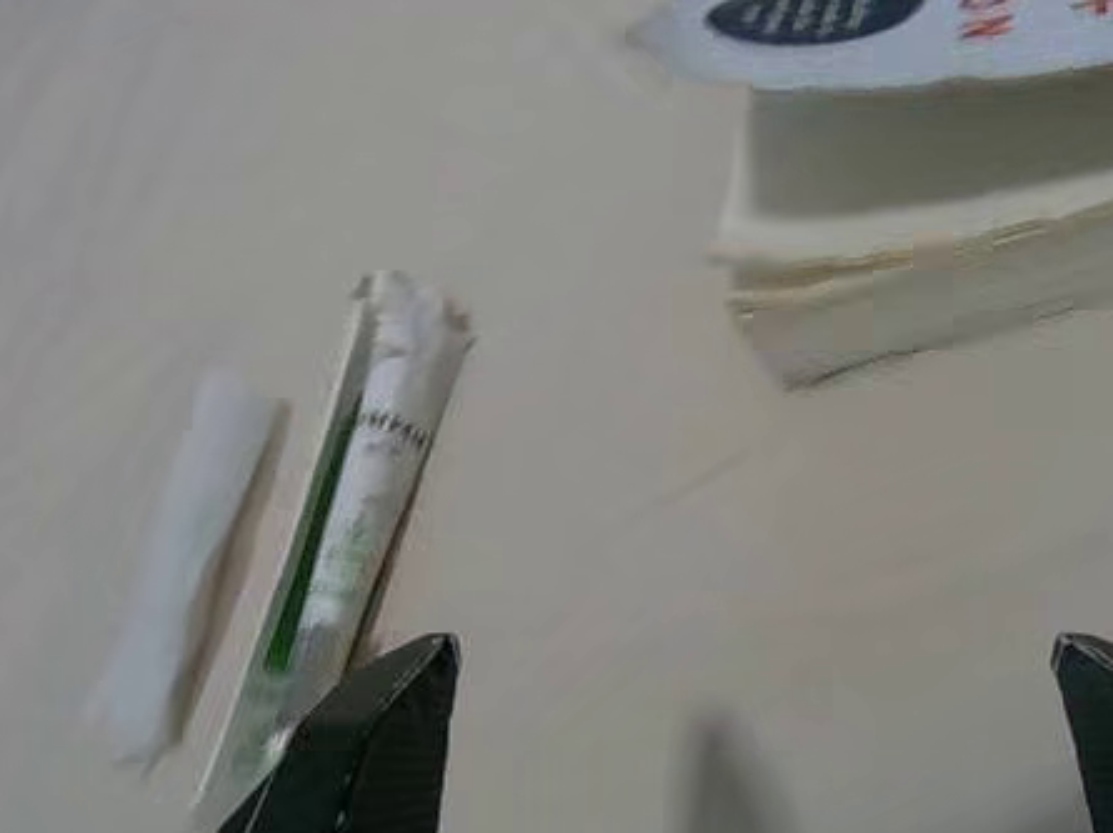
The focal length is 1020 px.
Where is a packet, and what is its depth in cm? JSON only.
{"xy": [351, 534], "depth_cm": 23.8}
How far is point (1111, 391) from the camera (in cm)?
15.5
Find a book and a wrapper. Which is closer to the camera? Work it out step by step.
Book: at (1074, 176), depth ≈ 15.3 cm
Wrapper: at (186, 564), depth ≈ 27.4 cm
Comparison: 15.3 < 27.4
Answer: book
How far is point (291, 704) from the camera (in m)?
0.23
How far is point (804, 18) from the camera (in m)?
0.17
